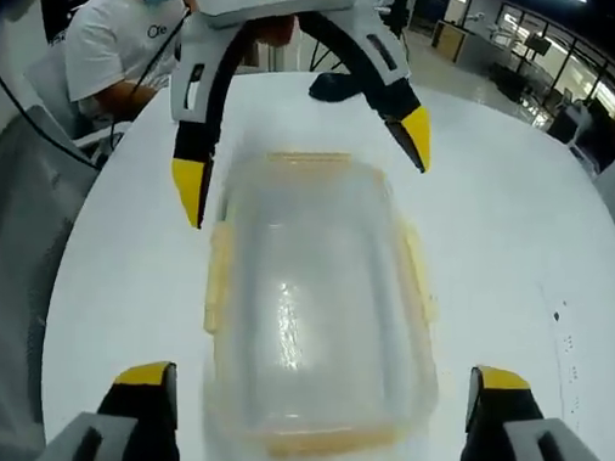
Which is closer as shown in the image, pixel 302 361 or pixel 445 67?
pixel 302 361

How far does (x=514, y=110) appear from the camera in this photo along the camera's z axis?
2585 mm

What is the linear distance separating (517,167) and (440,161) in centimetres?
20.0

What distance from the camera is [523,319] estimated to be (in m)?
0.190

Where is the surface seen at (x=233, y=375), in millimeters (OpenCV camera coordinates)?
(-54, 104, 158)

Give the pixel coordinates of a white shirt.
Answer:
(111, 37)

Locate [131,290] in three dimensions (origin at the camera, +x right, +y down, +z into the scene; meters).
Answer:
(-0.162, 0.052, 0.191)

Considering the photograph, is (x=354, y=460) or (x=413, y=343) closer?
(x=354, y=460)

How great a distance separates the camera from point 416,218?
0.252 meters

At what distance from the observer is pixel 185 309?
0.187 m

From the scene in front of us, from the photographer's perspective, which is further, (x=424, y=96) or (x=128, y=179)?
(x=424, y=96)

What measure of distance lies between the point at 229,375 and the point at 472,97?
3547 mm

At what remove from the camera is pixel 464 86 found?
8.518 feet

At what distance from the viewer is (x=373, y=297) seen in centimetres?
19.7

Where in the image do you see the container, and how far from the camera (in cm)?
(311,286), 20.0 cm

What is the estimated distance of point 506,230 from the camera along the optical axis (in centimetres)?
25.4

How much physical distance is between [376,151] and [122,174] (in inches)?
13.30

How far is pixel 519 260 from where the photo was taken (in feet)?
0.756

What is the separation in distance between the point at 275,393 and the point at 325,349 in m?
0.049
